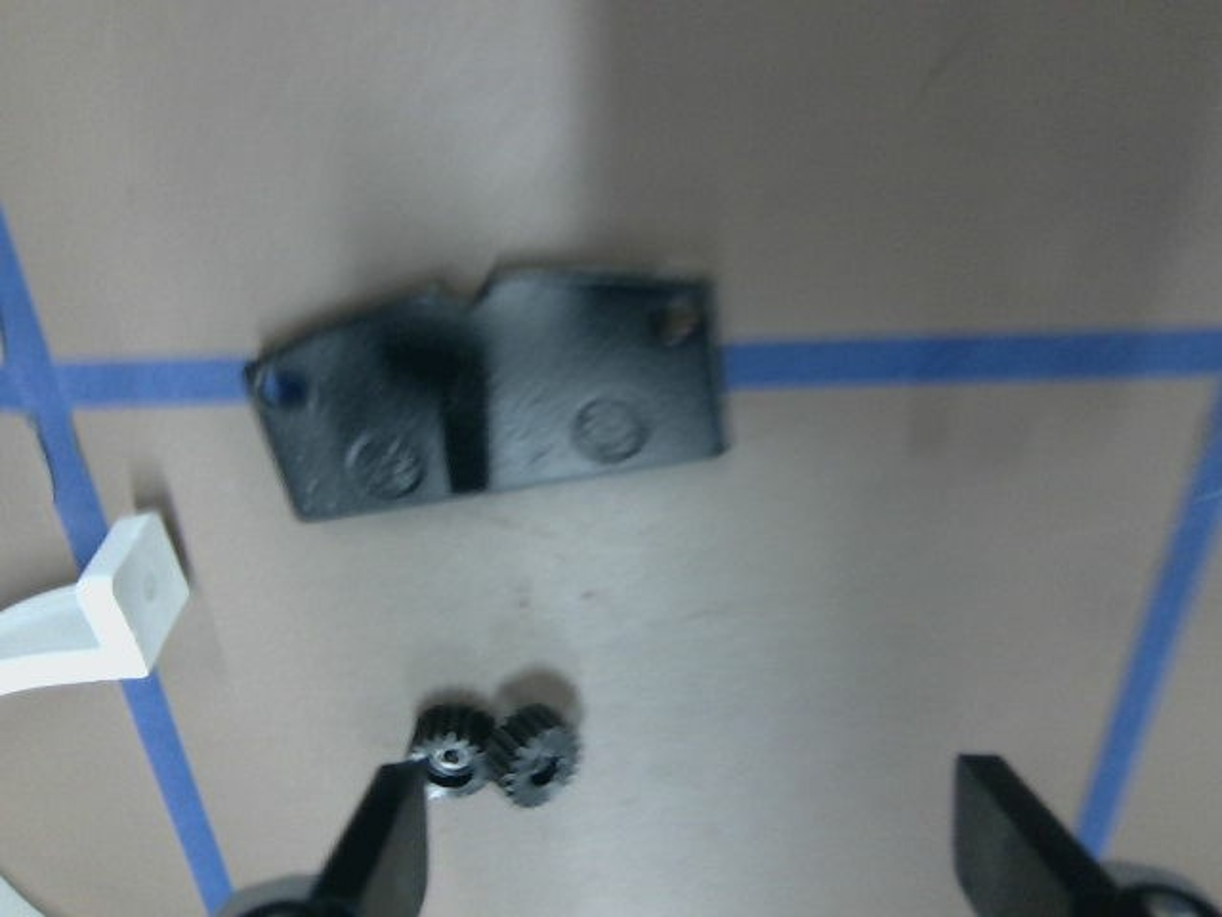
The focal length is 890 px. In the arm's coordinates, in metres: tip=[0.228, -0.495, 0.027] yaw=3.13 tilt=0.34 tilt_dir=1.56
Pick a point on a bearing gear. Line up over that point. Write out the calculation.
Bearing gear: at (531, 753)
Where the gripper would land: (670, 623)
Gap right in the picture ≈ -0.033 m
Gap up in the picture ≈ -0.029 m
Picture right, in the arm's axes = (cos(yaw), sin(yaw)) = (cos(3.13), sin(3.13)) = (-1.000, 0.012)
Picture up, in the arm's axes = (-sin(yaw), cos(yaw)) = (-0.012, -1.000)
Move = gap right × picture right + gap up × picture up = -0.033 × (-1.000, 0.012) + (-0.029) × (-0.012, -1.000) = (0.033, 0.029) m
New position = tip + move = (0.228, -0.495) + (0.033, 0.029) = (0.261, -0.466) m
Distance to move = √(0.033² + 0.029²) = 0.044 m
Lined up to begin with (within 0.02 m)? 0.044 ≥ 0.02, so no
